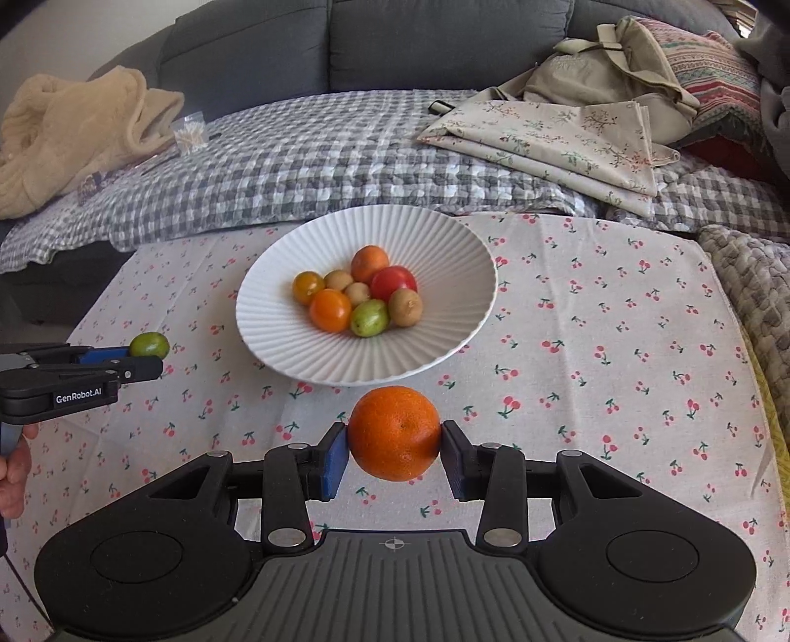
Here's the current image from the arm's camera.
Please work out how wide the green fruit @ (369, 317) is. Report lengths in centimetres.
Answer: 3.0 centimetres.
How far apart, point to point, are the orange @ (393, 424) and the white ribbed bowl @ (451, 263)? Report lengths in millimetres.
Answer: 215 millimetres.
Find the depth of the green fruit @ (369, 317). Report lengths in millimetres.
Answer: 279 millimetres.
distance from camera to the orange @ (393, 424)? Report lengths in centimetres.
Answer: 12.6 centimetres.
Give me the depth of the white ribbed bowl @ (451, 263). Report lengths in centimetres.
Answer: 31.2 centimetres.
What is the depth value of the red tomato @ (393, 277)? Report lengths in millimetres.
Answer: 295 millimetres.
